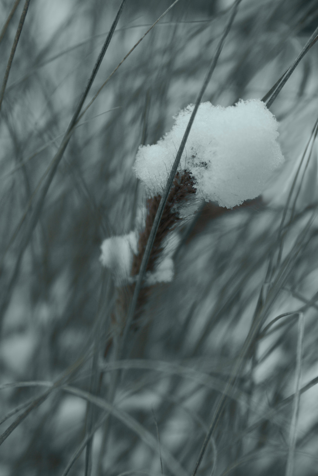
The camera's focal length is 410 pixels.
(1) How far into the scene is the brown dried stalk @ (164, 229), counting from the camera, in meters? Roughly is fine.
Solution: Roughly 0.16 meters
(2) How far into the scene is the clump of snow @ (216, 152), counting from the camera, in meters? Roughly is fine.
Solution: Roughly 0.13 meters
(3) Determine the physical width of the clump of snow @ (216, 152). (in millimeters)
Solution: Roughly 47 millimeters
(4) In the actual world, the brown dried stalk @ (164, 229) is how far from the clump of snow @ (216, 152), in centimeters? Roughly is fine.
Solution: Roughly 4 centimeters
